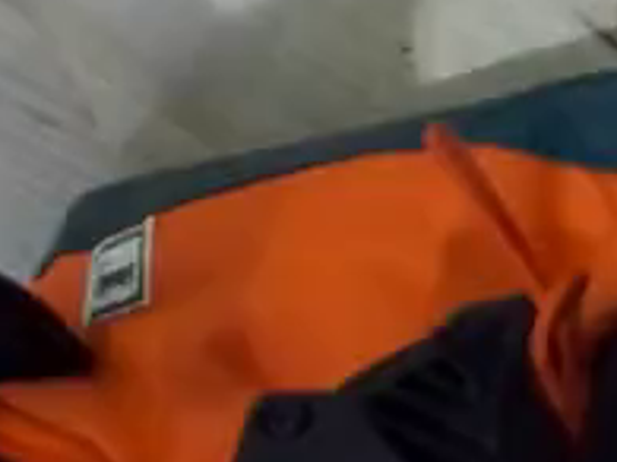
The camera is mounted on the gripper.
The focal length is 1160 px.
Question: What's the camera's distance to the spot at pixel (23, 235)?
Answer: 0.366 m

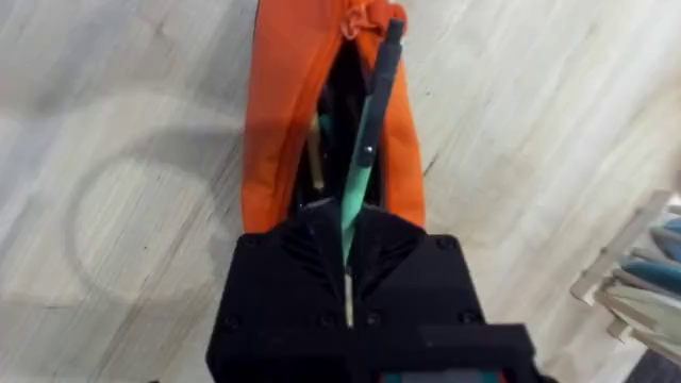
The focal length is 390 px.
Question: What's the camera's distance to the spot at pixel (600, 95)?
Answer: 0.327 m

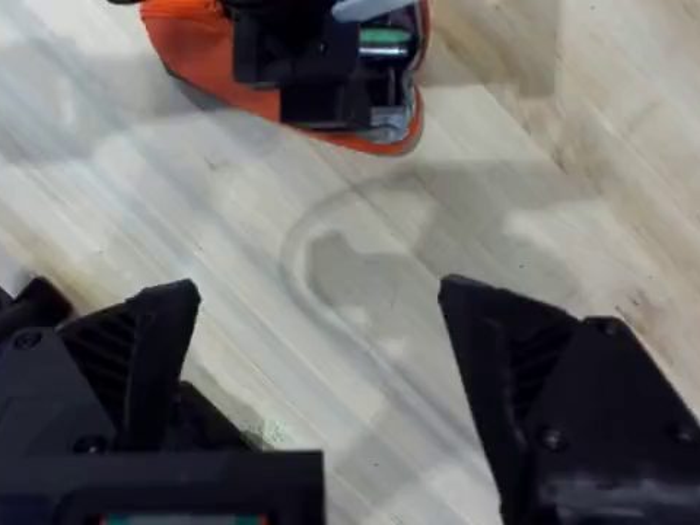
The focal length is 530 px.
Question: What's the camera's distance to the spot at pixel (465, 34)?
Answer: 0.436 m

